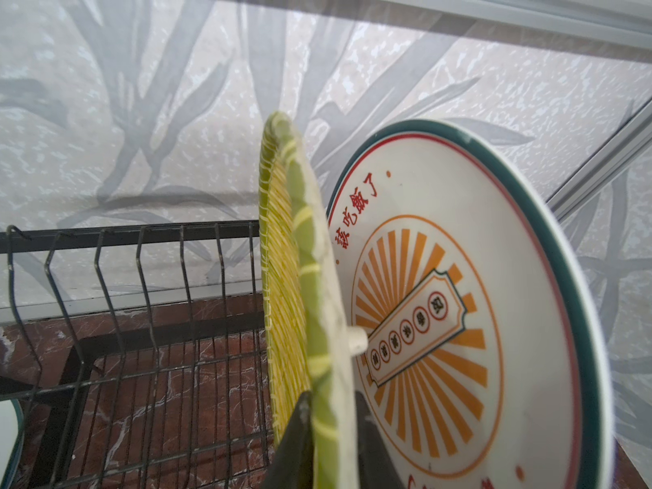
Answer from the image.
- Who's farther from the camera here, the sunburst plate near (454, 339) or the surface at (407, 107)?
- The surface at (407, 107).
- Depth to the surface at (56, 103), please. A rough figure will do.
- 232 millimetres.
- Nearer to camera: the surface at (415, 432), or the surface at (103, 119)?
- The surface at (415, 432).
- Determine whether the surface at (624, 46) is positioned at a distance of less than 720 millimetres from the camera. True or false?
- True.
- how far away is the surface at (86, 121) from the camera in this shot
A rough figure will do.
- 247 millimetres.
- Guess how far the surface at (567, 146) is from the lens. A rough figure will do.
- 412 millimetres.
